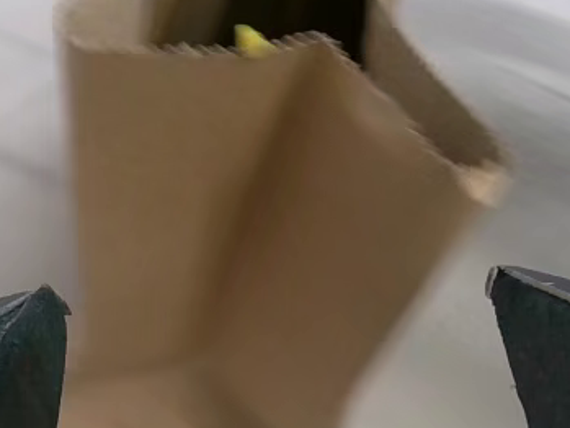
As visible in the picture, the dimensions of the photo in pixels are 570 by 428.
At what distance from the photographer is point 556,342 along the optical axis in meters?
0.086

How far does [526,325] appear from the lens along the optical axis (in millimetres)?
94

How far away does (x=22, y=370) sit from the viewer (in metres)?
0.073

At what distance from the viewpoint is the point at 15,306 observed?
3.11 inches

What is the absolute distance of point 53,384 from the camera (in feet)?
0.281

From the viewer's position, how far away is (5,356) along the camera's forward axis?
0.068m
